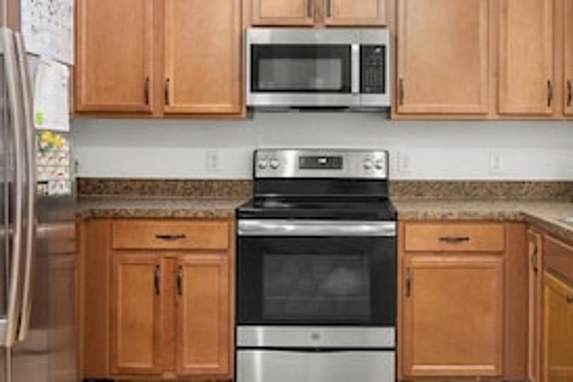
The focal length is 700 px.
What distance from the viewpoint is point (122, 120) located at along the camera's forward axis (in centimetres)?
393

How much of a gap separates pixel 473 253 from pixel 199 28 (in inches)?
69.7

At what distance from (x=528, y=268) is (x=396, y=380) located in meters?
0.82

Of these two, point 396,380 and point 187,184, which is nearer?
point 396,380

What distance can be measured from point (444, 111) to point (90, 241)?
185 cm

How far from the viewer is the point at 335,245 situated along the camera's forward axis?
3269 mm

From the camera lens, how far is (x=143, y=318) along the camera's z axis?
343 cm

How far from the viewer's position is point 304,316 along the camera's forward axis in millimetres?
3299

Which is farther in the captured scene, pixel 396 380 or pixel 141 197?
pixel 141 197

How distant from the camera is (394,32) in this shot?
3.49 meters

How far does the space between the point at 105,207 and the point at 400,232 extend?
142cm

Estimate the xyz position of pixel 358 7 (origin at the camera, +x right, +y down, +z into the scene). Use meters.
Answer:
(0.37, -0.93, 3.44)

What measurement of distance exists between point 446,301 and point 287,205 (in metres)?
0.92

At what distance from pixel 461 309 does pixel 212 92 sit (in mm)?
1643

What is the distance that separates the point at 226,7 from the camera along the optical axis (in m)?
3.53

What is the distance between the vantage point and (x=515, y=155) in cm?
378

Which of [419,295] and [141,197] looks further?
[141,197]

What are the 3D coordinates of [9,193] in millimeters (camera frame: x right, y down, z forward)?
(-707, 2, 1867)

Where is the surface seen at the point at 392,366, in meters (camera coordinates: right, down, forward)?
(0.50, 0.83, 3.29)

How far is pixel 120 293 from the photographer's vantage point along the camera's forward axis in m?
3.43

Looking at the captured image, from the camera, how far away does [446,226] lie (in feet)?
10.8
